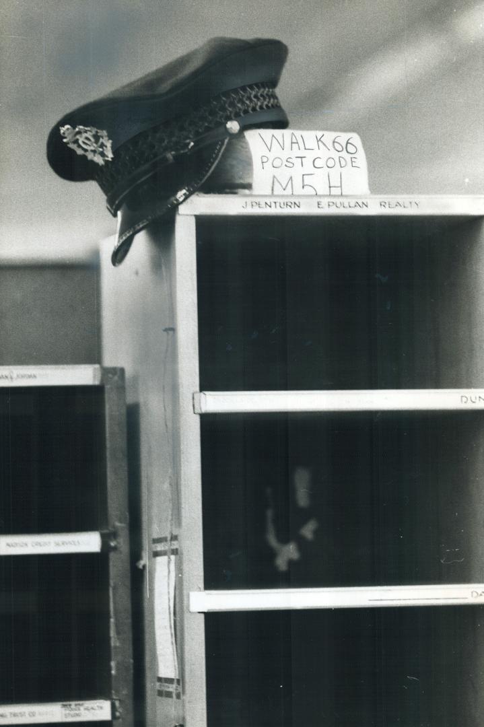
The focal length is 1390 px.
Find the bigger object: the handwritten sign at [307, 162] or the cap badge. The handwritten sign is the larger one.
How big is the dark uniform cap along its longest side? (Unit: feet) Around 0.8 ft, longest side.
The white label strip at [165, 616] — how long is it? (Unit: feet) Best guess, 0.4 ft.
